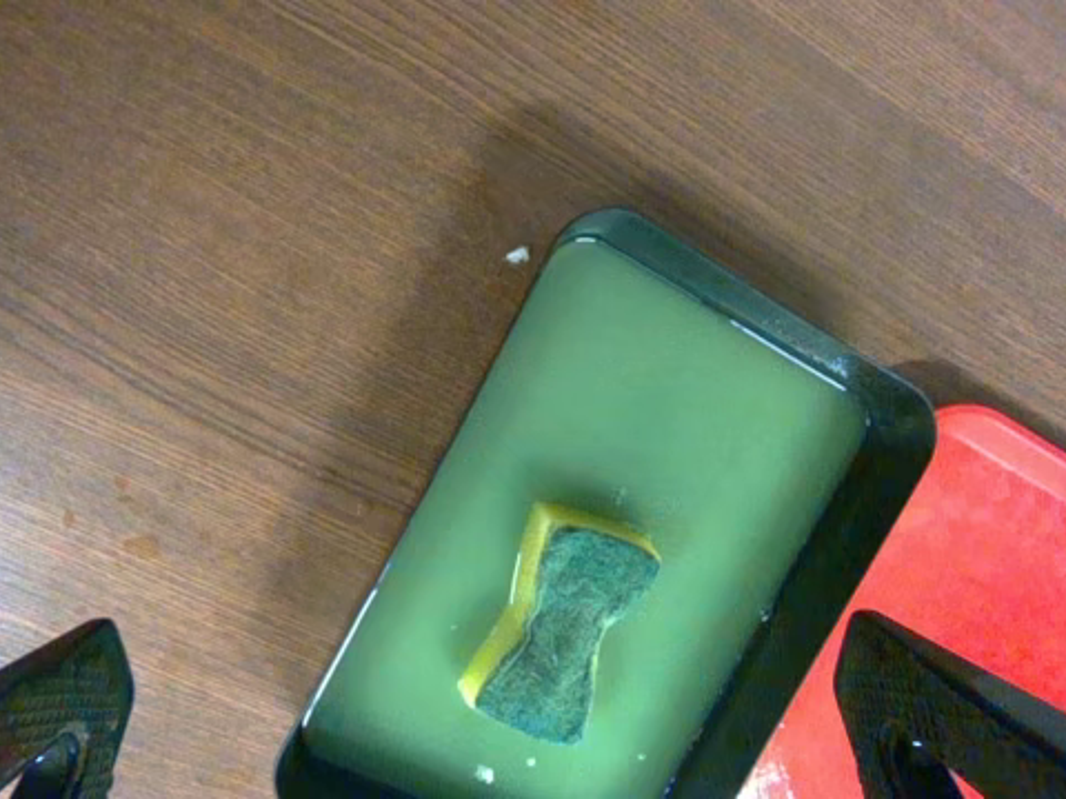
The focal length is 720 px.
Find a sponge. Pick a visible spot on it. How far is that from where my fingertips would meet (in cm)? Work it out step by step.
Where the fingertips would meet: pixel (482, 655), depth ≈ 9.5 cm
Sponge: pixel (569, 622), depth ≈ 29.9 cm
Ahead = object depth − fingertip depth = 29.9 − 9.5 = 20.4 cm
Right of the fingertips ≈ 3.4 cm
Down from the fingertips ≈ 5.8 cm
Total distance = √(ahead² + right² + down²) = √(20.4² + 3.4² + 5.8²) = 21.5 cm
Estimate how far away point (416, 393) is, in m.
0.307
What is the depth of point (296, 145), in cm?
28.9
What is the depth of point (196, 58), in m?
0.280
